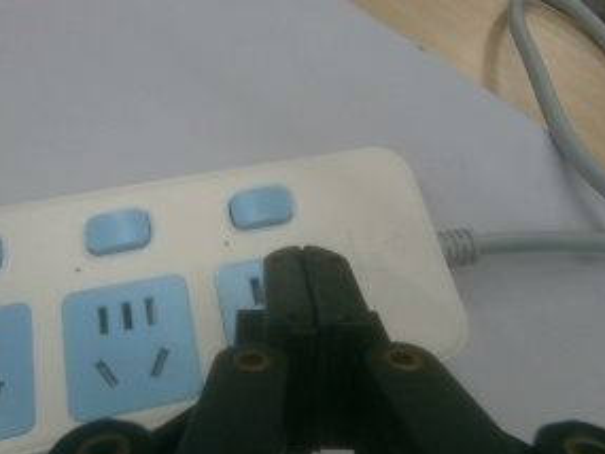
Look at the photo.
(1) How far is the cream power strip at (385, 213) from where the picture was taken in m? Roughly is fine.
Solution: 0.14 m
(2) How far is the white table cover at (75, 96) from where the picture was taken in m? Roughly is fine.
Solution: 0.19 m
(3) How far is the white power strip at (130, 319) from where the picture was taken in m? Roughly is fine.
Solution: 0.12 m
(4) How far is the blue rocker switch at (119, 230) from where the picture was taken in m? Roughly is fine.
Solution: 0.13 m
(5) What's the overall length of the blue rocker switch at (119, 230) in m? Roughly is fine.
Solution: 0.02 m
